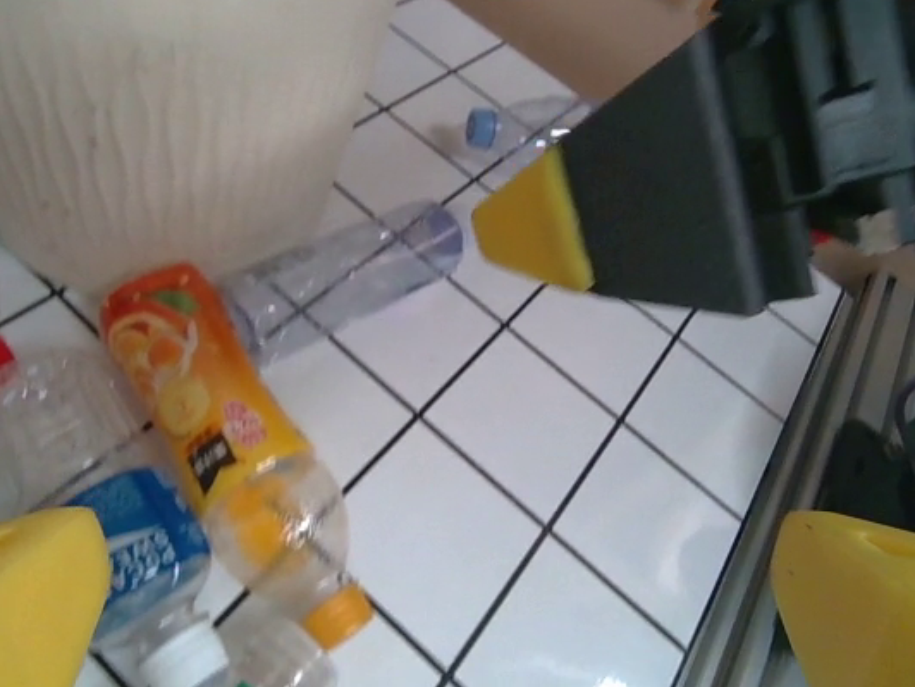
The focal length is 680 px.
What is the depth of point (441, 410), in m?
0.421
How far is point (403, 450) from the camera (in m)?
0.398
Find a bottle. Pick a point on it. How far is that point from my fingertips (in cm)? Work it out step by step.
Where the fingertips would meet: at (440, 542), depth ~ 9.4 cm
Bottle: at (267, 501), depth ~ 30.9 cm
Ahead = object depth - fingertip depth = 30.9 - 9.4 = 21.5 cm
Right of the fingertips ~ -7.5 cm
Down from the fingertips ~ 6.0 cm
Total distance = sqrt(ahead**2 + right**2 + down**2) = sqrt(21.5**2 + (-7.5)**2 + 6.0**2) = 23.5 cm
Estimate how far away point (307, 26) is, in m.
0.275
